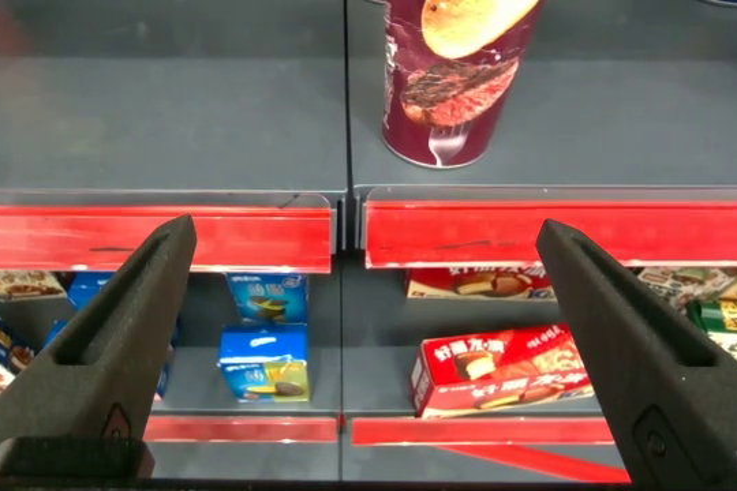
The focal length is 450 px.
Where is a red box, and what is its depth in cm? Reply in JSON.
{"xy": [481, 373], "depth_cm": 47.4}
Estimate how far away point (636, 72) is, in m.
0.306
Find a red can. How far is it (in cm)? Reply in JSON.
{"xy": [456, 40], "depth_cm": 19.4}
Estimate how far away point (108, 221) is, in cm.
24.4
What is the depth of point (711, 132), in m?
0.267
